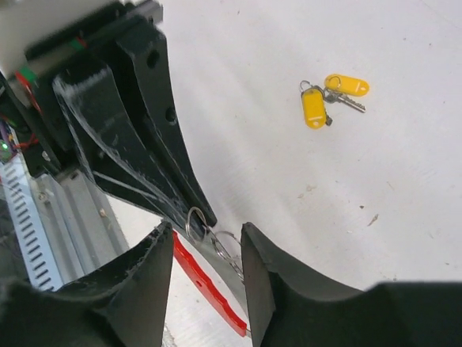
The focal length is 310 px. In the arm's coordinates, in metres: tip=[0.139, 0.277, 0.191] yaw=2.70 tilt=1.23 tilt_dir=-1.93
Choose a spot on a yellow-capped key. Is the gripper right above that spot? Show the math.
Yellow-capped key: pixel (341, 83)
Where the gripper would land: (245, 266)
Error right in the picture ~ 0.118 m
Error up in the picture ~ 0.200 m
Picture right, in the arm's axes = (cos(yaw), sin(yaw)) = (cos(2.70), sin(2.70)) = (-0.904, 0.427)
Picture up, in the arm's axes = (-sin(yaw), cos(yaw)) = (-0.427, -0.904)
Move = error right * picture right + error up * picture up = 0.118 * (-0.904, 0.427) + 0.200 * (-0.427, -0.904) = (-0.192, -0.130) m
Goal = tip + move = (0.139, 0.277) + (-0.192, -0.130) = (-0.053, 0.147) m
Length of the move = sqrt((-0.192)**2 + (-0.130)**2) = 0.232 m
Lined up (within 0.02 m)? 0.232 >= 0.02, so no
